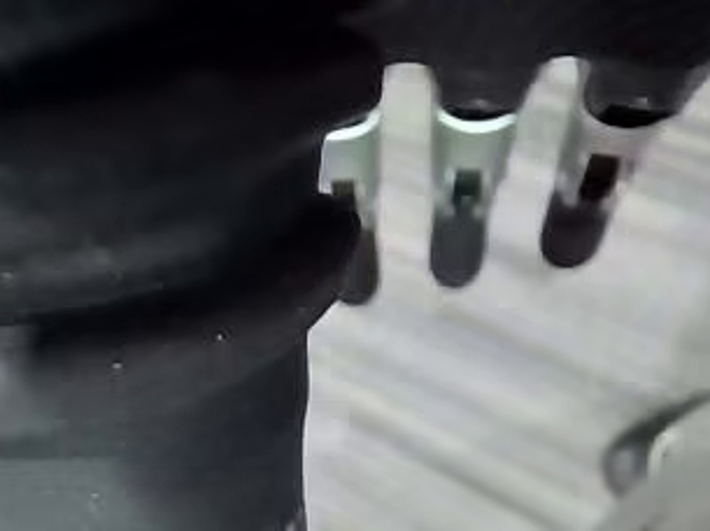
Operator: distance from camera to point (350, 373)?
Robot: 710 mm.
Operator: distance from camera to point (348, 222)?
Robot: 73 mm.
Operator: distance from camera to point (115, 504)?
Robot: 64 mm.
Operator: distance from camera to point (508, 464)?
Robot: 617 mm.
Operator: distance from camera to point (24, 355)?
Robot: 55 mm.
